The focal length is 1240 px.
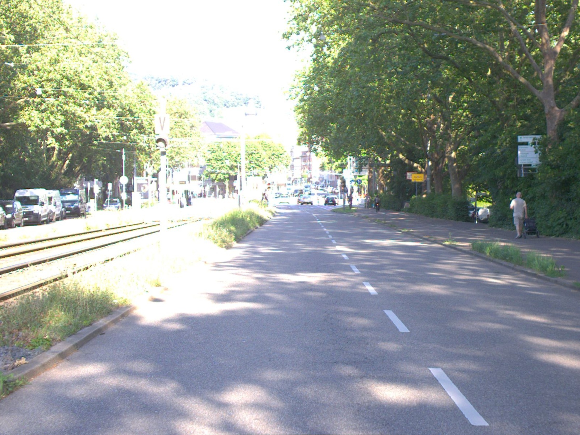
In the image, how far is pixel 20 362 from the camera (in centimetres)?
1141

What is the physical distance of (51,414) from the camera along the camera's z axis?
901 cm

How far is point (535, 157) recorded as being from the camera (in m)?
50.9

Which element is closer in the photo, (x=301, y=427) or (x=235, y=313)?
(x=301, y=427)

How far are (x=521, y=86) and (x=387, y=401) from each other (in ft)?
156

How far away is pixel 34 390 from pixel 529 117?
156 feet

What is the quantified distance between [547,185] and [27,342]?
39.0 metres

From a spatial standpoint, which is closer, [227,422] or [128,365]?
[227,422]

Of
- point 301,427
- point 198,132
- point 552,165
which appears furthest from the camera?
point 552,165

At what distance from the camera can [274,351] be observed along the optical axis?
1282cm

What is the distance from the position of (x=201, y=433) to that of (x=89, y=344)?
15.4 feet

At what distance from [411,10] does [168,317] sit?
3136 cm

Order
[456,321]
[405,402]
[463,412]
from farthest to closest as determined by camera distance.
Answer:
[456,321]
[405,402]
[463,412]

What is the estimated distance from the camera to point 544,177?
171ft

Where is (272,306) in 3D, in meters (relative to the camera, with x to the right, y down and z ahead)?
(-0.25, 1.30, 18.34)

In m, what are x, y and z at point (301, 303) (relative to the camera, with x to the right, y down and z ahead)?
(0.18, 1.28, 18.65)

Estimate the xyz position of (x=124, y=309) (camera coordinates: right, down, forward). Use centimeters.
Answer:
(-214, 118, 1607)

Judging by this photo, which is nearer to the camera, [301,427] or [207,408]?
[301,427]

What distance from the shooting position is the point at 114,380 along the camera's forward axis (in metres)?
10.7

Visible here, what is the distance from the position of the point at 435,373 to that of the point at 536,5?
47.8m

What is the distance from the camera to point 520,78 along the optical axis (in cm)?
5634

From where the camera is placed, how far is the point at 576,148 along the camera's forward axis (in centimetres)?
4178

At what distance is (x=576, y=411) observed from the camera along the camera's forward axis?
944 cm
